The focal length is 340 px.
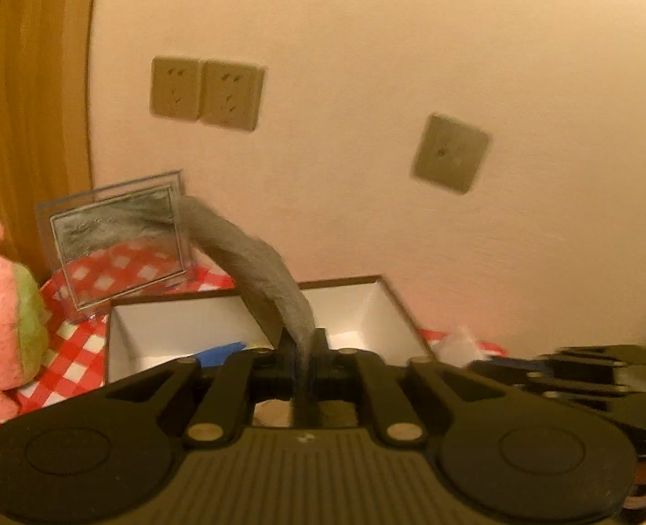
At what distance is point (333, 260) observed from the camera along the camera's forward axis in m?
0.517

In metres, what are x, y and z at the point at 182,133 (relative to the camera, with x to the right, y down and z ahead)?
(-0.201, -0.186, 0.435)

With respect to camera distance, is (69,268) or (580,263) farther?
(580,263)

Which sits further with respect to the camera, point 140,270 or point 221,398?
point 140,270

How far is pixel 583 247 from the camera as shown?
16.63 inches

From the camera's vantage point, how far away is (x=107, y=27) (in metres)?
0.341

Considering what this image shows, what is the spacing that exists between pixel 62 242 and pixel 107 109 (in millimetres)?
233

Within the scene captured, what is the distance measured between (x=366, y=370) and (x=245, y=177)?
0.419m

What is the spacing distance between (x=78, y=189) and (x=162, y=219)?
0.203 metres

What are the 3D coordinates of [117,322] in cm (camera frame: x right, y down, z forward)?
(-22.6, 6.9, 32.3)

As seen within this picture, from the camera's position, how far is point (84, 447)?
0.153 feet

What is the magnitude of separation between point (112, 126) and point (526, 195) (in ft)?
2.082

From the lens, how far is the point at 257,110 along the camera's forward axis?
403mm

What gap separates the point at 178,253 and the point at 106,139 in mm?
238

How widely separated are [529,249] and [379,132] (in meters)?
0.285

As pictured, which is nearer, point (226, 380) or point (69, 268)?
point (226, 380)

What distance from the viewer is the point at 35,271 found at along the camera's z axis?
398 millimetres

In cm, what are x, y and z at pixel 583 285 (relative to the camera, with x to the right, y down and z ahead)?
(45.1, 4.2, 45.8)

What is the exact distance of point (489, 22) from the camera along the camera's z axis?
11.39 inches

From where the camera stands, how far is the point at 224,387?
7.9 centimetres

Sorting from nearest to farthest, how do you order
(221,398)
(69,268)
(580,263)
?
(221,398), (69,268), (580,263)

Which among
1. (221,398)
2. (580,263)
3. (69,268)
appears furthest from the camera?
(580,263)

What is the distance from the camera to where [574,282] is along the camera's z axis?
45.9 cm
